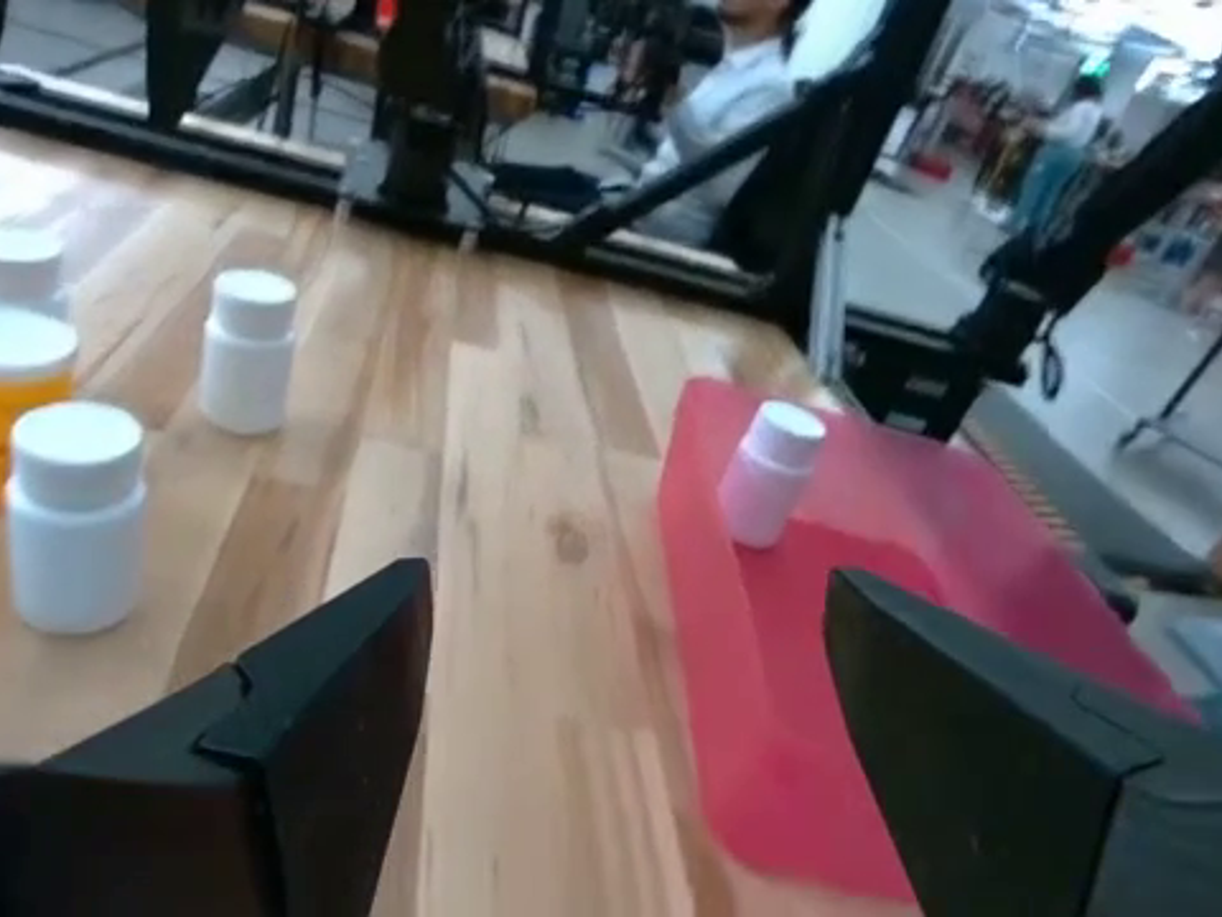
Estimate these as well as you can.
Suppose a robot must pull the wide white cap @ (x=250, y=304), not push it, so it ends up further off-centre in the image. Which side of the wide white cap @ (x=250, y=304) should the gripper hold, left or right? Answer: Left.
Cropping slivers off the image's upper edge, which object is lost sooner, the bottle @ (x=77, y=487) or the wide white cap @ (x=250, y=304)? Answer: The wide white cap.
If the wide white cap @ (x=250, y=304) gets towed away from the middle of the image, which side goes first, right or left? Answer: Left.
